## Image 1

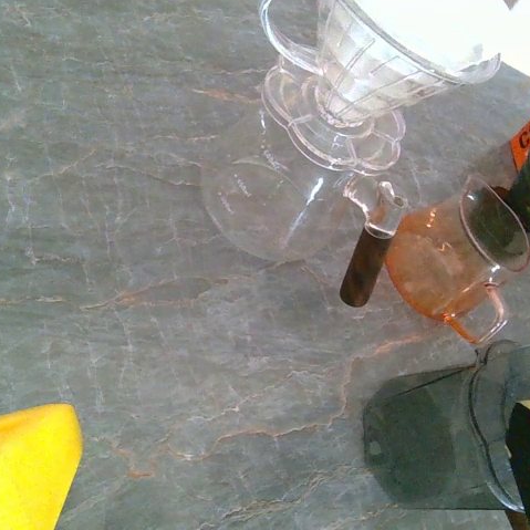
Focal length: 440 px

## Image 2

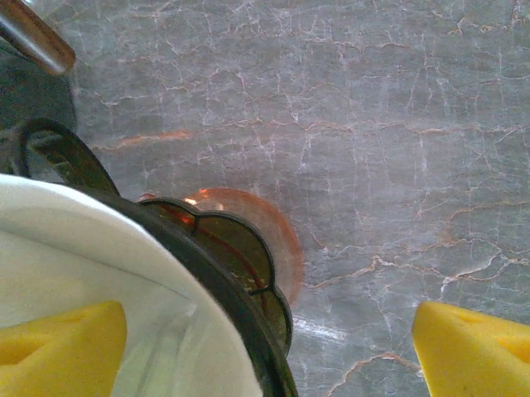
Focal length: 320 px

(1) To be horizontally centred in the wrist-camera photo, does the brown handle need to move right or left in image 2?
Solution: right
